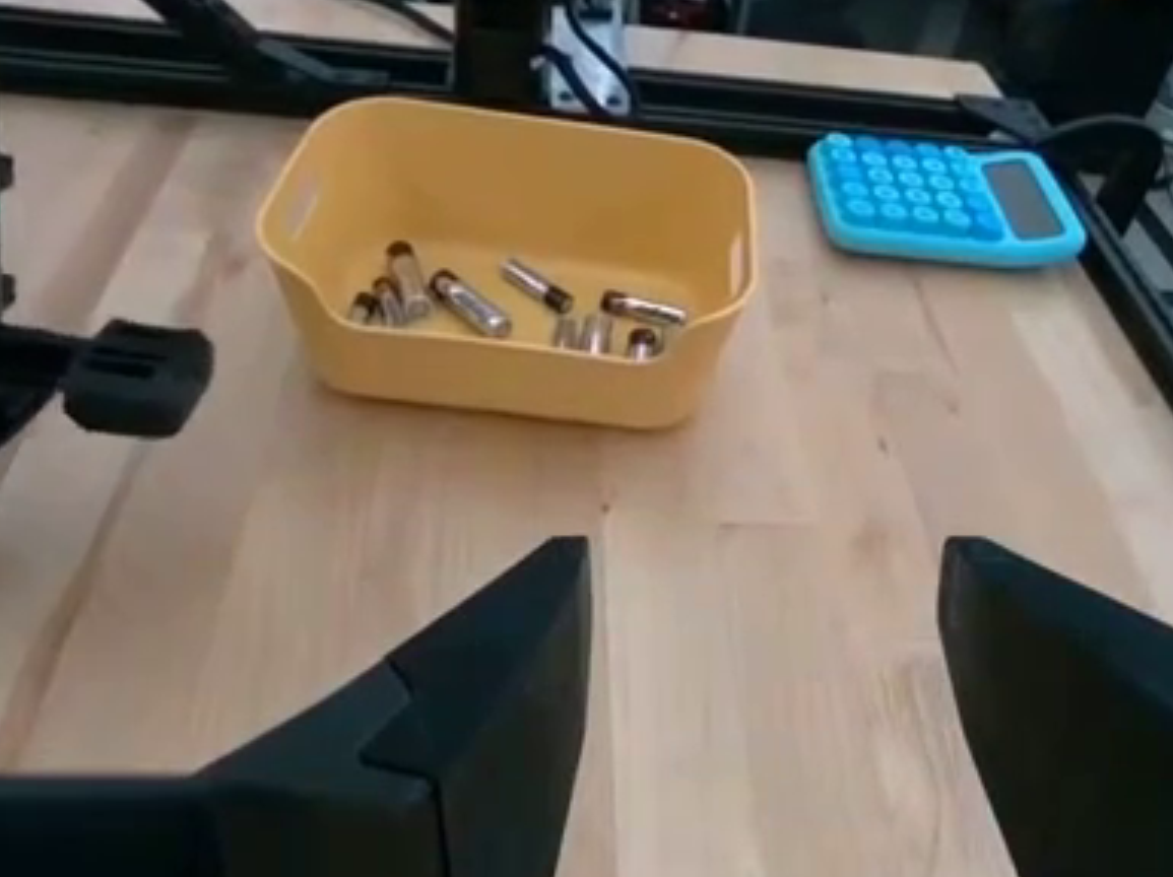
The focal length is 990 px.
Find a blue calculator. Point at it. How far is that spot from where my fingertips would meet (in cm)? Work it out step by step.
Where the fingertips would meet: pixel (768, 576), depth ≈ 10.9 cm
Blue calculator: pixel (924, 202), depth ≈ 59.8 cm
Ahead = object depth - fingertip depth = 59.8 - 10.9 = 48.9 cm
Right of the fingertips ≈ 14.2 cm
Down from the fingertips ≈ -14.4 cm
Distance = √(ahead² + right² + down²) = √(48.9² + 14.2² + (-14.4)²) = 52.9 cm
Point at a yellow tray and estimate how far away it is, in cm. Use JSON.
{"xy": [598, 202], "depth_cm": 51.1}
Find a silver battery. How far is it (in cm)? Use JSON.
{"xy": [476, 312], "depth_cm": 48.7}
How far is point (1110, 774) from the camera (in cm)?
7.1
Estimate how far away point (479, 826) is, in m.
0.067
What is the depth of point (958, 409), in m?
0.496
